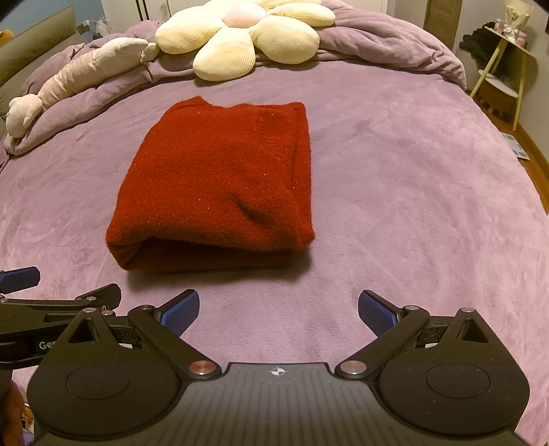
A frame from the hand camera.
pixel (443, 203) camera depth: 30 centimetres
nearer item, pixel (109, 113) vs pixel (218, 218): pixel (218, 218)
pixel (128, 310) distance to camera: 25 centimetres
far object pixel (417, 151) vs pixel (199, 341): pixel (417, 151)
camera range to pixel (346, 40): 54 centimetres
